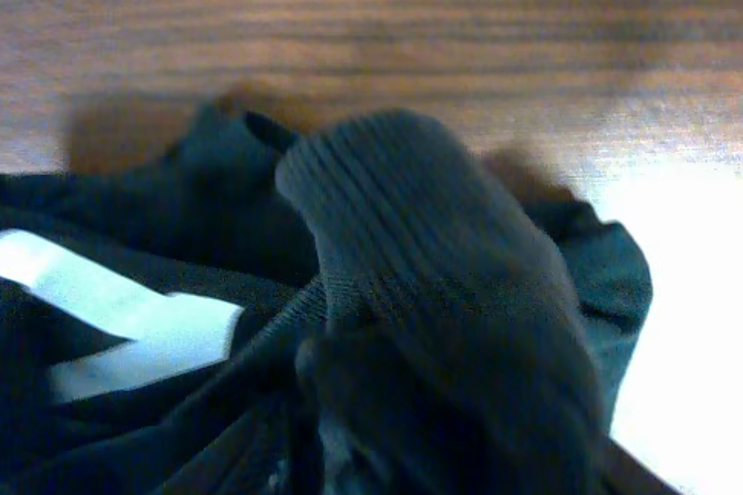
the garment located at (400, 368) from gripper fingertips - 20 millimetres
